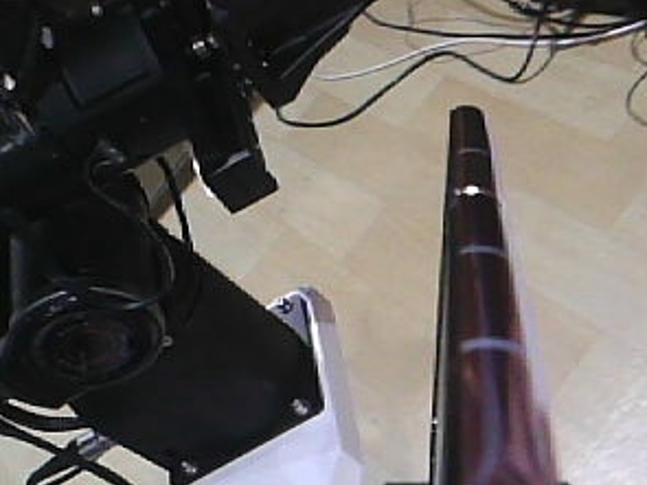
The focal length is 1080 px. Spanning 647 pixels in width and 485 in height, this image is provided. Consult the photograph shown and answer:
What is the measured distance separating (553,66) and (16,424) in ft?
4.334

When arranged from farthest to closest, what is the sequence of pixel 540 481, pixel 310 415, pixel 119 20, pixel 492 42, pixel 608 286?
pixel 492 42, pixel 608 286, pixel 310 415, pixel 119 20, pixel 540 481

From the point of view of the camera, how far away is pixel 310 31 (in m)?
0.428

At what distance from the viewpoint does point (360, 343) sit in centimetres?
159.9

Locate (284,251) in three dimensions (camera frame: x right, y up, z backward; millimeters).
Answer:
(-62, -15, -1806)

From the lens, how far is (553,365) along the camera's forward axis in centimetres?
140.0

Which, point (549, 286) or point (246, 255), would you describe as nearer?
point (549, 286)

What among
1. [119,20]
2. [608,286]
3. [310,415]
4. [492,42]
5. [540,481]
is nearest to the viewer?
[540,481]

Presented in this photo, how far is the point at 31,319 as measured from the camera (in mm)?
432

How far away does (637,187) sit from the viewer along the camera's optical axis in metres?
1.485

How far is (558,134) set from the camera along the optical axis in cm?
162.4

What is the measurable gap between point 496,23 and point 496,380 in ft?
5.941

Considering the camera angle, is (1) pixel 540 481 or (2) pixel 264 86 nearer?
(1) pixel 540 481

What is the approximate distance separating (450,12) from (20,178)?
1.594 meters

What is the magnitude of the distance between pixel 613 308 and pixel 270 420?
0.958m

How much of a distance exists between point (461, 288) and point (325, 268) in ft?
5.267

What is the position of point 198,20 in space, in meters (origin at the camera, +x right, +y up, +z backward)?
(-0.045, 0.082, -0.419)

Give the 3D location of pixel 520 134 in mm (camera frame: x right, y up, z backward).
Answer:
(306, 168, -1666)

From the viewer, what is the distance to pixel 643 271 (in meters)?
1.401

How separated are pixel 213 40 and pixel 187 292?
0.377 feet

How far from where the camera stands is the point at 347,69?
6.571ft

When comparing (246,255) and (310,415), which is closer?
(310,415)

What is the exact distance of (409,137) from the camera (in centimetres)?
180.5
